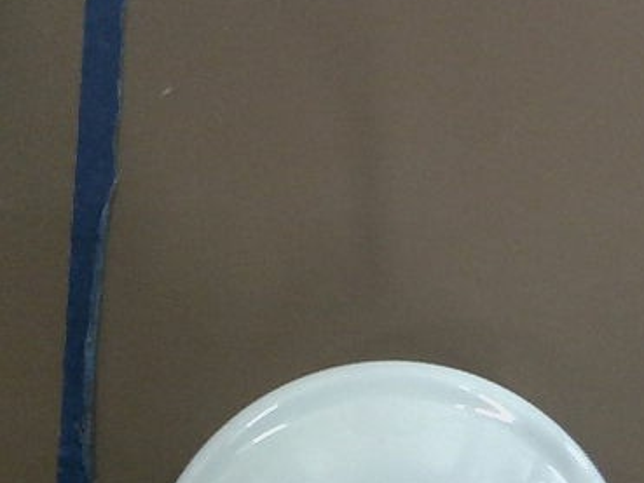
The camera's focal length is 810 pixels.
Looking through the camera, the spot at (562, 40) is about 187 millimeters away.
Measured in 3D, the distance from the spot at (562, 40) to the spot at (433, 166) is 43 millimeters.
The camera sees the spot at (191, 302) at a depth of 191 millimeters.
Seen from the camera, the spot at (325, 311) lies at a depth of 189 millimeters.
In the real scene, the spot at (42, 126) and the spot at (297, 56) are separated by 62 millimeters, point to point.
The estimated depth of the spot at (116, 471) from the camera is 191 millimeters.
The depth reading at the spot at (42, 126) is 196 millimeters.
